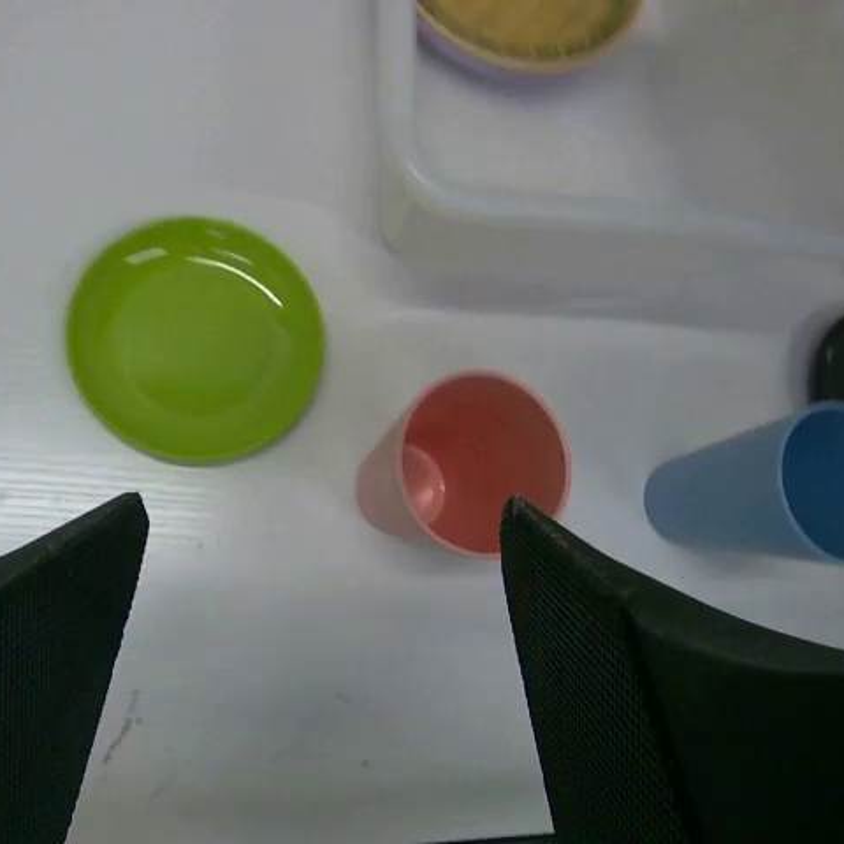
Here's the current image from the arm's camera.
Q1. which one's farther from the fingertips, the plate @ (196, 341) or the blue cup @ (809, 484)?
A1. blue cup

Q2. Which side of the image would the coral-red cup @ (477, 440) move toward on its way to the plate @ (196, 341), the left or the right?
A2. left

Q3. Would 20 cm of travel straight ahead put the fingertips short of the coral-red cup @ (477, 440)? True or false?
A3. false

